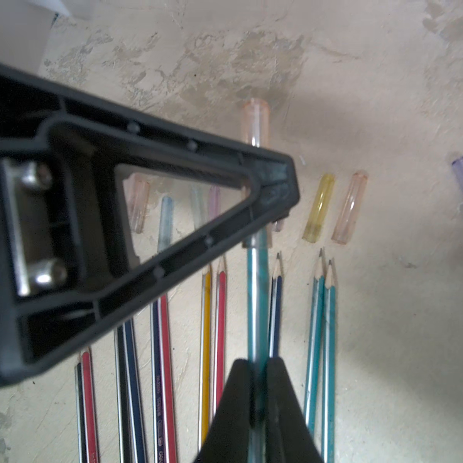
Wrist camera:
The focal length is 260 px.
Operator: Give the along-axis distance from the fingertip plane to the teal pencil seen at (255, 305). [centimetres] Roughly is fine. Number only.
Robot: 2
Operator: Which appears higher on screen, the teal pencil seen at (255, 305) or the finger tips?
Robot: the teal pencil seen at (255, 305)
